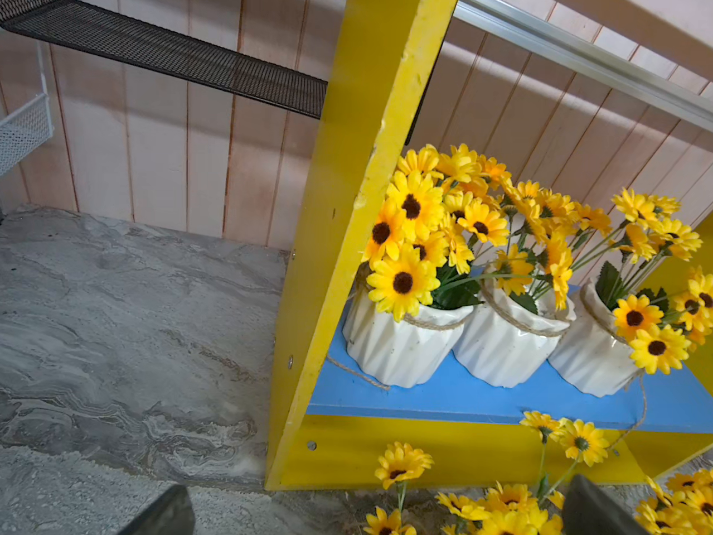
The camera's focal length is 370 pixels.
Of the two objects the blue board located at (452, 396) and the sunflower pot located at (590, 359), the closer one to the fingertips is the blue board.
to get centred horizontally in the frame, the twine located at (504, 312) needs to go left.
In this shot, the vertical image direction of the blue board located at (452, 396) with respect to the twine located at (504, 312) is down.
